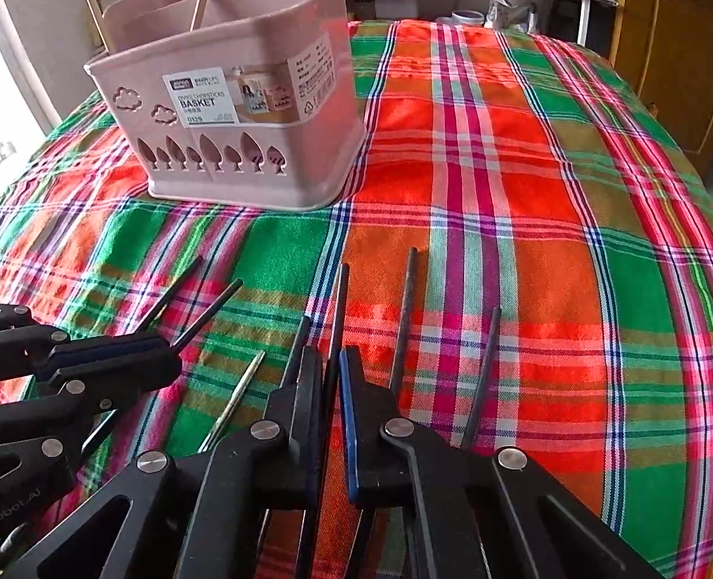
I'd like the distance from the camera to point (24, 365).
(A) 2.4 inches
(B) 3.8 inches
B
Camera distance of point (436, 53)?
(A) 27.1 inches
(B) 12.7 inches
(C) 57.9 inches
B
What's the z-distance of the dark chopstick at pixel (339, 308) from the camera?
(A) 3.6 inches
(B) 6.3 inches
B
